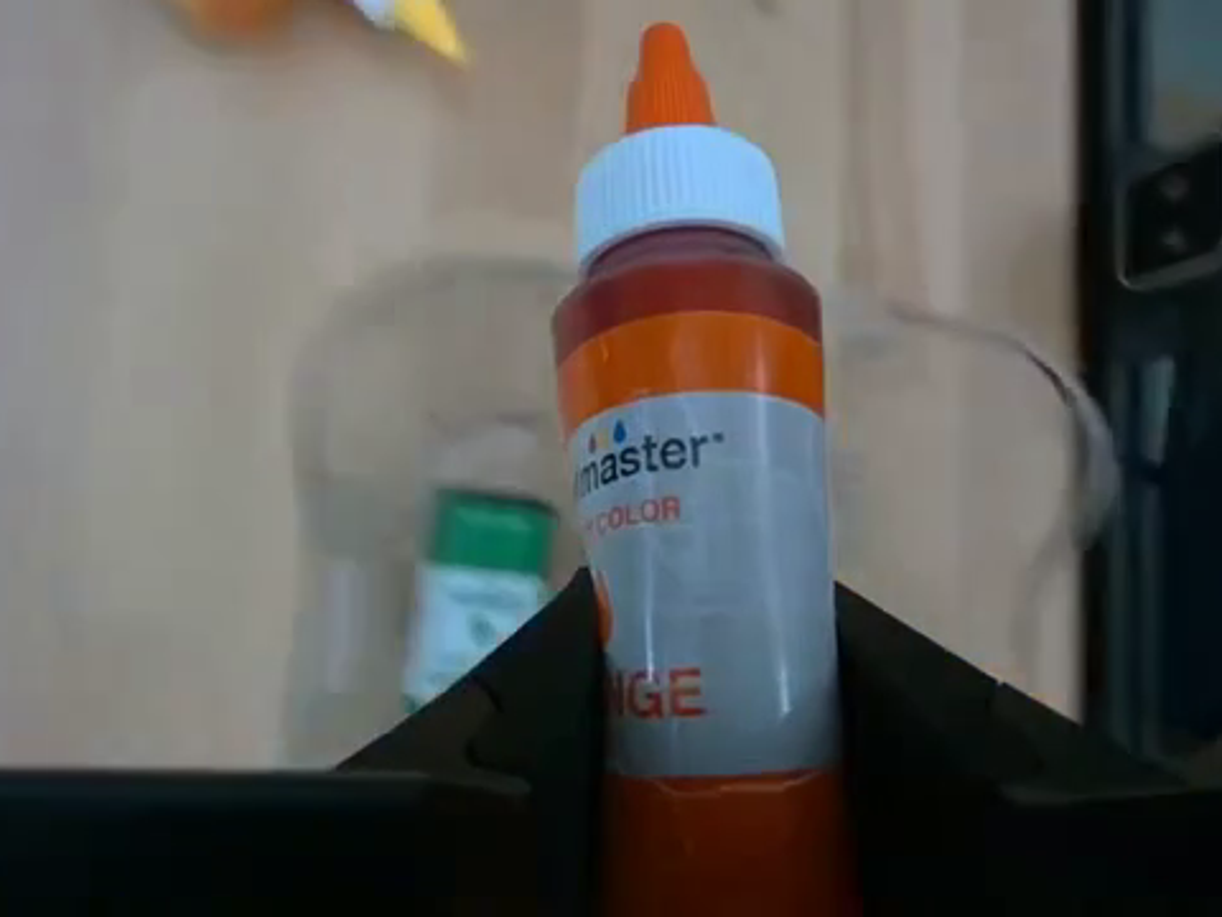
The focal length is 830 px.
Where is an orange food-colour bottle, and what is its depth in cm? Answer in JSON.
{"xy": [696, 510], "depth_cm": 7.9}
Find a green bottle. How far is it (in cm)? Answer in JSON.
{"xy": [472, 587], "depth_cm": 23.4}
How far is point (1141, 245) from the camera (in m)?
0.30
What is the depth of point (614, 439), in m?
0.08
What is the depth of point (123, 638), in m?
0.25
